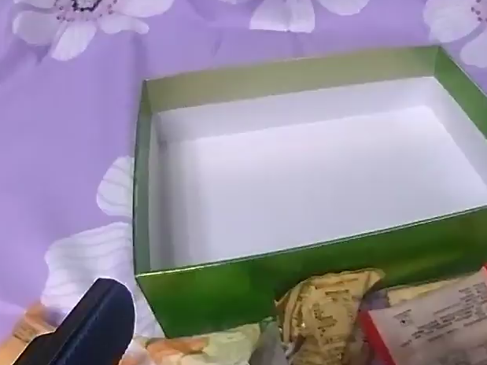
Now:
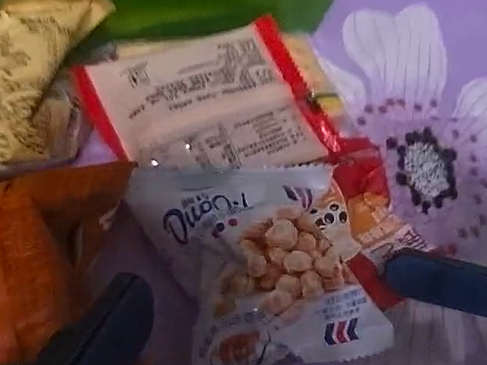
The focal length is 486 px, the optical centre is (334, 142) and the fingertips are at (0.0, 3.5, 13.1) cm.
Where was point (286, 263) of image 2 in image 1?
out of view
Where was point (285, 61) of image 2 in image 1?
out of view
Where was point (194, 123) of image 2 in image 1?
[444, 349]
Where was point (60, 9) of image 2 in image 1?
[350, 281]
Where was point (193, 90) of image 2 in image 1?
[443, 327]
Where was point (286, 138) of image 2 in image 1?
out of view
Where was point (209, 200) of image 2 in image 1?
out of view
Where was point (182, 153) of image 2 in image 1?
out of view
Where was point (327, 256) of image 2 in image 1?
out of view
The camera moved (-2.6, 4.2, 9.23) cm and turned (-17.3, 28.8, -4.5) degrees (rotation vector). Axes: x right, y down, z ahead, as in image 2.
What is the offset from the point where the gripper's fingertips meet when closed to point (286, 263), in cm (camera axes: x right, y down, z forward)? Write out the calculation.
Match in image 1: out of view, so can't triangulate
Depth ≈ 13.5 cm
Right of the camera = (x − centre x) × depth / focal length = (286 − 334) × 13.5 / 486 = -1.3 cm
Down from the camera = (y − centre y) × depth / focal length = (263 − 142) × 13.5 / 486 = 3.4 cm
Offset = (right, down, depth) − fingertips = (-1.3, 3.4, 13.5) − (0.0, 3.5, 13.1) = (-1.3, -0.1, 0.4) cm
Between the fingers? yes
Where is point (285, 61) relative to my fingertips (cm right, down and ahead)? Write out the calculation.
Match in image 1: out of view, so can't triangulate
Depth ≈ 21.3 cm
Right of the camera = (x − centre x) × depth / focal length = (285 − 334) × 21.3 / 486 = -2.1 cm
Down from the camera = (y − centre y) × depth / focal length = (61 − 142) × 21.3 / 486 = -3.5 cm
Offset = (right, down, depth) − fingertips = (-2.1, -3.5, 21.3) − (0.0, 3.5, 13.1) = (-2.1, -7.0, 8.2) cm
Between the fingers? no
